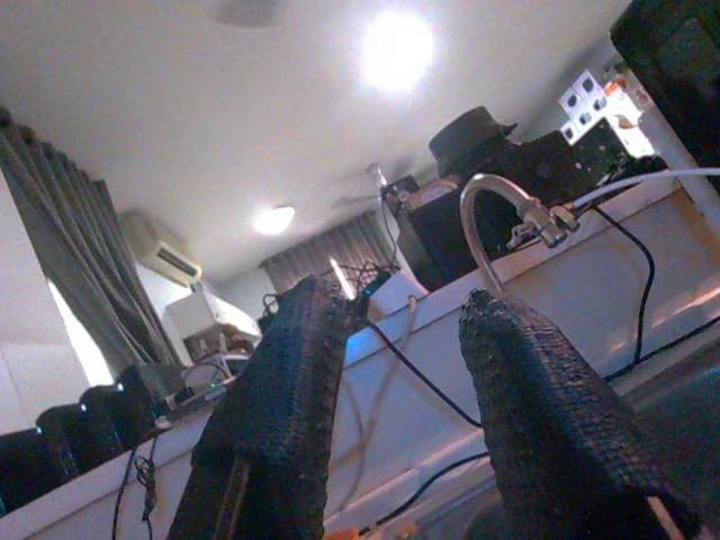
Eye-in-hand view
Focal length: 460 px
Tell which is farther away: point (253, 388) or point (595, 228).
Options: point (253, 388) | point (595, 228)
point (595, 228)
Estimate depth: point (593, 398).
Options: 6.4 cm | 2.9 cm
6.4 cm
Point (637, 163) from point (654, 349), distance?
Options: 31.5 cm | 17.0 cm
31.5 cm
What's the camera depth reading for point (322, 340)?
Options: 8.1 cm | 16.6 cm
8.1 cm
How far does the camera sit from point (637, 163)?
Options: 104.1 cm | 73.8 cm
73.8 cm
Point (654, 349) is how far from the camera?
Options: 43.1 cm | 61.8 cm
61.8 cm
